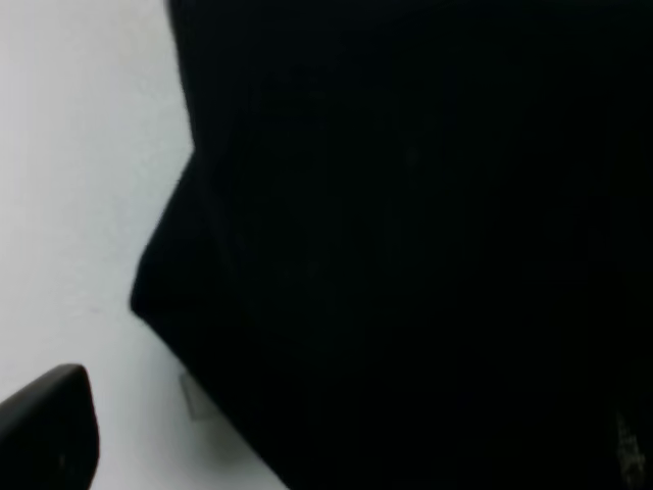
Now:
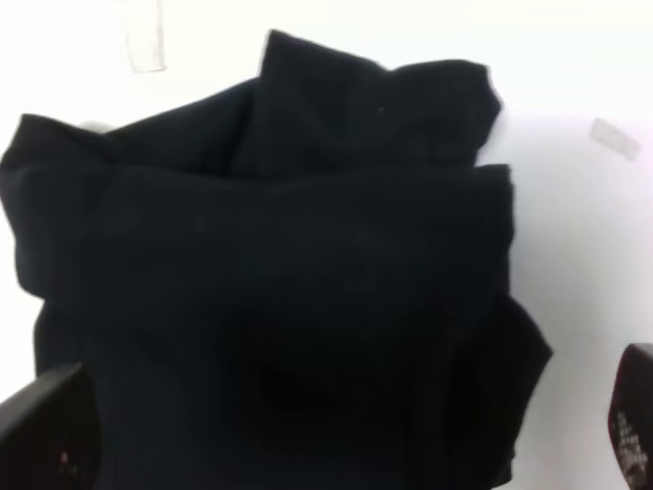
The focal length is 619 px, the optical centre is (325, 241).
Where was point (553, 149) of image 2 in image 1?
out of view
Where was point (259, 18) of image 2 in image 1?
out of view
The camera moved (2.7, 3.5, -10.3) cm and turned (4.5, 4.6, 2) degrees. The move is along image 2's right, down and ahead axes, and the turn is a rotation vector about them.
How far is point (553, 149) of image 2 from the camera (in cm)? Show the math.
Same point in image 1: out of view, so can't triangulate
Depth by eye ≈ 31.7 cm
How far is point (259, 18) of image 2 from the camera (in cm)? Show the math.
Same point in image 1: out of view, so can't triangulate
Depth by eye ≈ 27.9 cm
